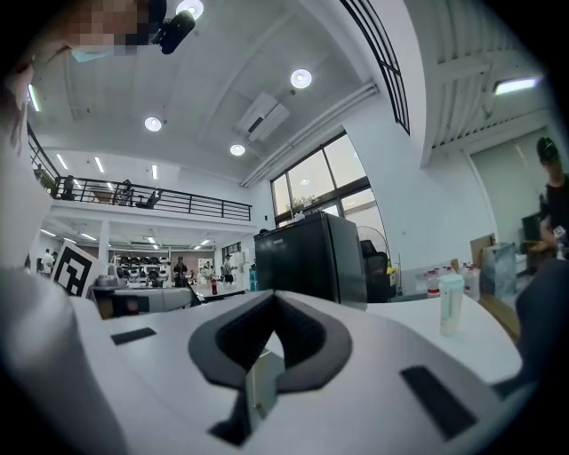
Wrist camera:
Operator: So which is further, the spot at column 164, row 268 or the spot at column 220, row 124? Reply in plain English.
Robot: Ranking the spot at column 164, row 268 and the spot at column 220, row 124 by depth, the farther comes out as the spot at column 220, row 124.
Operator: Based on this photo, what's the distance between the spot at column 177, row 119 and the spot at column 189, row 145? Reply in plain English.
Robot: Going straight from the spot at column 177, row 119 to the spot at column 189, row 145 covers 3.6 ft.
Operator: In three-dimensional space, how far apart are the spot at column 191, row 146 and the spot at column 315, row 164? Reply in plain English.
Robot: The vector from the spot at column 191, row 146 to the spot at column 315, row 164 has a length of 15.1 ft.
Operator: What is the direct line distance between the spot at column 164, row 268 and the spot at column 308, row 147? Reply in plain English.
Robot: The actual distance between the spot at column 164, row 268 and the spot at column 308, row 147 is close to 18.9 ft.
